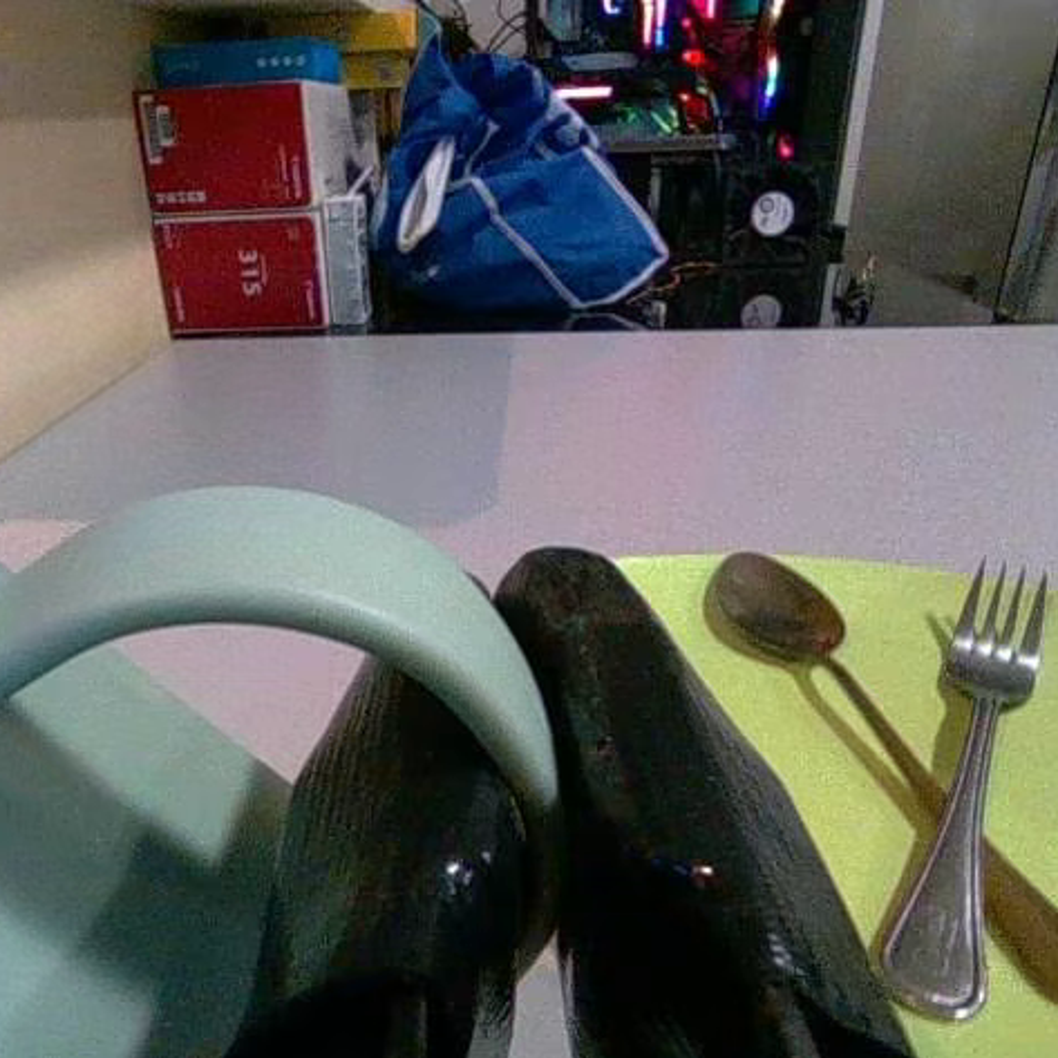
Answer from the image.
The width of the blue bag at (x=515, y=168) is 26.7 cm.
The direct distance between the blue bag at (x=515, y=168) and the fork at (x=962, y=808) works out to 77.0 cm.
From the lens, the spoon at (x=839, y=674) is about 28.2 cm away.
Looking at the blue bag at (x=515, y=168) and the fork at (x=962, y=808), the camera sits closer to the fork.
